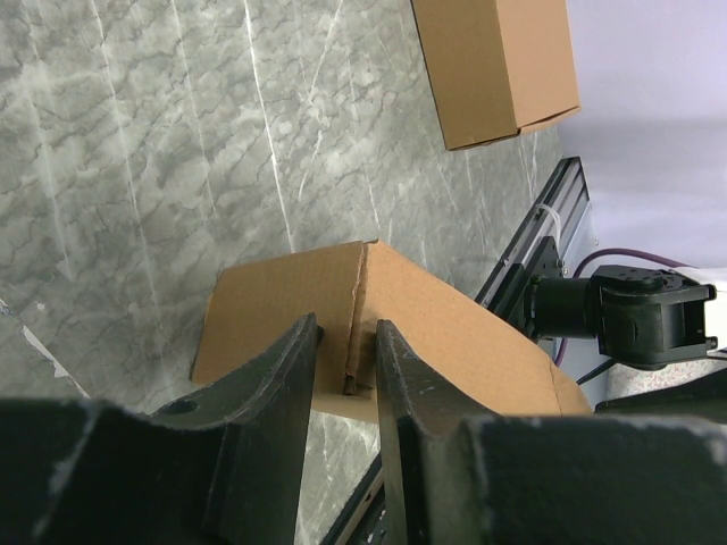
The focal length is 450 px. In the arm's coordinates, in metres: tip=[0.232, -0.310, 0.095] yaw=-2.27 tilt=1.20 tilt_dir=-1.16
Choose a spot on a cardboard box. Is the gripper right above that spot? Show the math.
Cardboard box: at (498, 56)
Going straight down, the gripper lands at: (344, 328)
Error right in the image ~ 0.177 m
Error up in the image ~ 0.193 m
Image right, in the arm's axes = (cos(yaw), sin(yaw)) = (cos(-2.27), sin(-2.27)) = (-0.644, -0.765)
Image up, in the arm's axes = (-sin(yaw), cos(yaw)) = (0.765, -0.644)
Move = error right * image right + error up * image up = 0.177 * (-0.644, -0.765) + 0.193 * (0.765, -0.644) = (0.034, -0.260) m
Goal = tip + move = (0.232, -0.310) + (0.034, -0.260) = (0.266, -0.570) m
Distance to move = sqrt(0.034**2 + (-0.260)**2) = 0.262 m
Lined up (within 0.02 m)? 0.262 >= 0.02, so no
